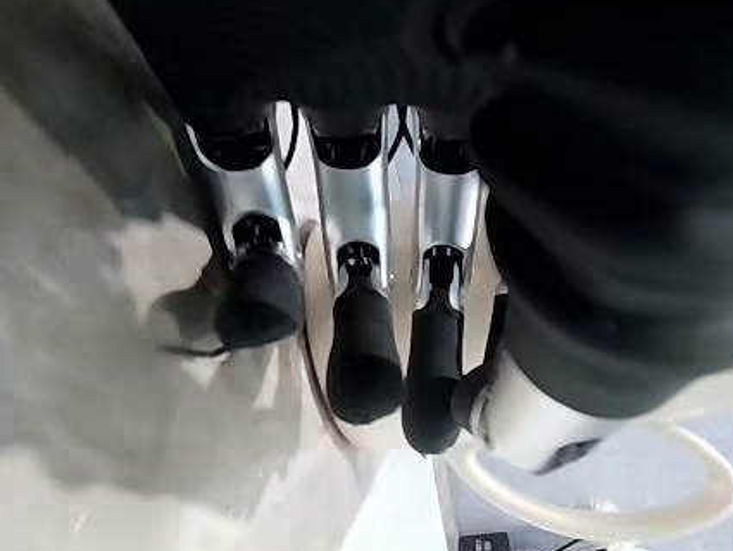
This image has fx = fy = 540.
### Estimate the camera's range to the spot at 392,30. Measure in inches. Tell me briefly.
The spot at 392,30 sits 2.4 inches from the camera.

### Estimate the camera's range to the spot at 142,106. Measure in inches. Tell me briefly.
The spot at 142,106 sits 5.1 inches from the camera.

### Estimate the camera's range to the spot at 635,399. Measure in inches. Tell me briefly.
The spot at 635,399 sits 2.9 inches from the camera.

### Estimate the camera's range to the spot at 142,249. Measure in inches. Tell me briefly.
The spot at 142,249 sits 4.1 inches from the camera.

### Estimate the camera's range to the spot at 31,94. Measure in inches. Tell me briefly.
The spot at 31,94 sits 3.3 inches from the camera.

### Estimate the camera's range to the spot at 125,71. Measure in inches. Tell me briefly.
The spot at 125,71 sits 4.4 inches from the camera.

